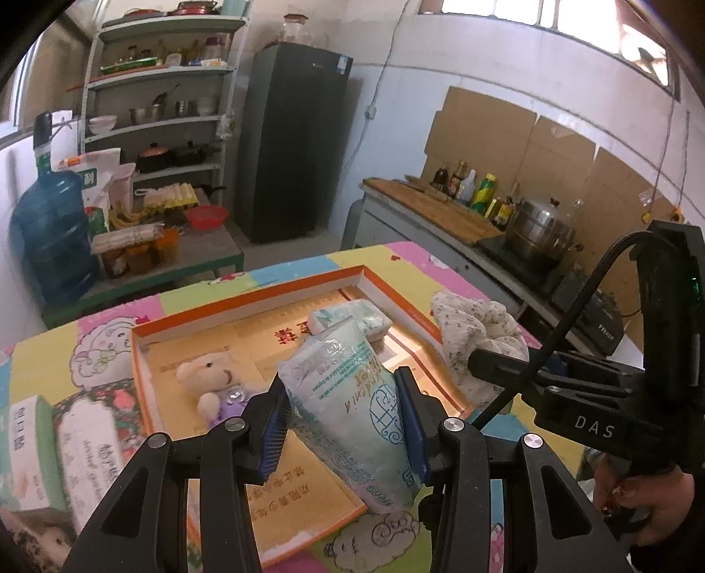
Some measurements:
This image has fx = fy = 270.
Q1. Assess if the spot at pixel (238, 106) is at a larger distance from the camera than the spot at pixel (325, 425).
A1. yes

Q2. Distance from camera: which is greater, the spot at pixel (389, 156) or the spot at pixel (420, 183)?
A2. Looks like the spot at pixel (389, 156).

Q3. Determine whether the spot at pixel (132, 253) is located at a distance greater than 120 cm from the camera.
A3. no

